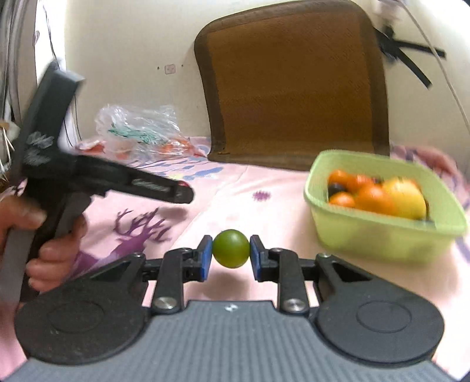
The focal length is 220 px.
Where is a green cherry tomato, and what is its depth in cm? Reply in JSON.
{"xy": [231, 248], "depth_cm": 13.6}
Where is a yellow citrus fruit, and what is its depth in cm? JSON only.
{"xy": [407, 197], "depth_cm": 15.4}
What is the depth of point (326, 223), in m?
0.171
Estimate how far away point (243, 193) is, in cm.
30.5
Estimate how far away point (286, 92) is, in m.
0.402
